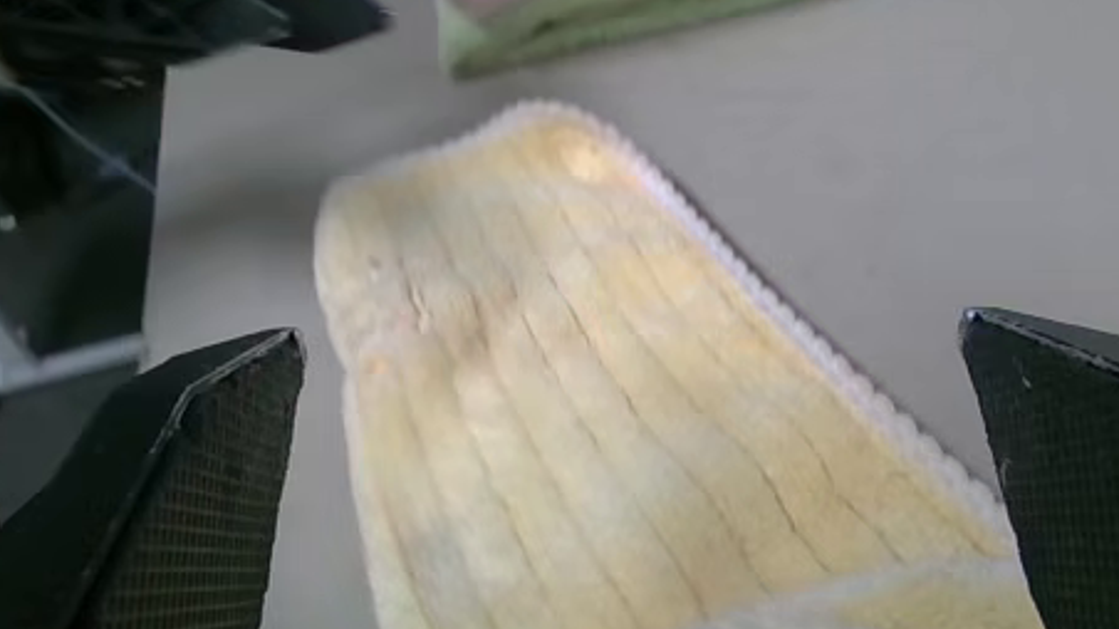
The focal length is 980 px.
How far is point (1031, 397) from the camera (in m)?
0.089
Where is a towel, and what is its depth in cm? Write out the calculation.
Pixel: (583, 444)
Endpoints: (370, 574), (966, 477)
Span in the image = sqrt((966 - 370)^2 + (574 - 477)^2) = 604 px
Actual span ≈ 13.1 cm
Distance = focal length * actual span / span in the image = 980 * 13.1 / 604 = 21.3 cm
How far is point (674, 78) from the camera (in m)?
0.395
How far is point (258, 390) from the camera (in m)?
0.089
